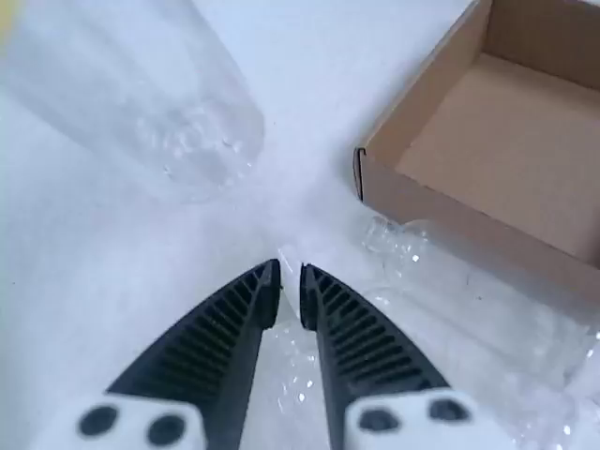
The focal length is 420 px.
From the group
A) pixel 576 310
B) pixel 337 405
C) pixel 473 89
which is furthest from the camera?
pixel 473 89

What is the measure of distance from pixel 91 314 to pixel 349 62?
27.3 centimetres

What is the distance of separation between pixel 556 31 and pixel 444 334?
0.223m

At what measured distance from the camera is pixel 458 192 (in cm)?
28.9

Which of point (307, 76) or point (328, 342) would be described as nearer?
point (328, 342)

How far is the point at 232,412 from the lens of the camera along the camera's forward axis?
0.309ft

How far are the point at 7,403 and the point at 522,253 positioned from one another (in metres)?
0.304

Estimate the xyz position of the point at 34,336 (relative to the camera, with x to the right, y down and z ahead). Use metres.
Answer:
(-0.168, 0.068, 0.260)

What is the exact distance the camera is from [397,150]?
0.971 feet

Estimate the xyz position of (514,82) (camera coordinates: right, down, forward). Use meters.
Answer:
(0.158, -0.110, 0.325)

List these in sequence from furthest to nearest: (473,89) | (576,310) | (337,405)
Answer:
(473,89), (576,310), (337,405)

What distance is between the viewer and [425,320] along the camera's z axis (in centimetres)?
23.7

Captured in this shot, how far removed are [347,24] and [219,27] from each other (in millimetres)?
121

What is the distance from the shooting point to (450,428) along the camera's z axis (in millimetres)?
71

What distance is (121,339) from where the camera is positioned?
25.1cm

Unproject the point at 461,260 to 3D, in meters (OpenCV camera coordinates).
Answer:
(0.090, 0.020, 0.249)

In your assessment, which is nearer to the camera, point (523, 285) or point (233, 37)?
point (523, 285)

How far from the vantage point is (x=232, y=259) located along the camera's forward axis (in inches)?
10.64

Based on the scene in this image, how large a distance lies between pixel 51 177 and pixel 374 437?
33.8 cm

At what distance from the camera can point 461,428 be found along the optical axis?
0.235ft

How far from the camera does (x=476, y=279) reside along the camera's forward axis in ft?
0.795

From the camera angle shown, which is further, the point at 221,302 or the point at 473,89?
the point at 473,89

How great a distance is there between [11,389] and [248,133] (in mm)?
227
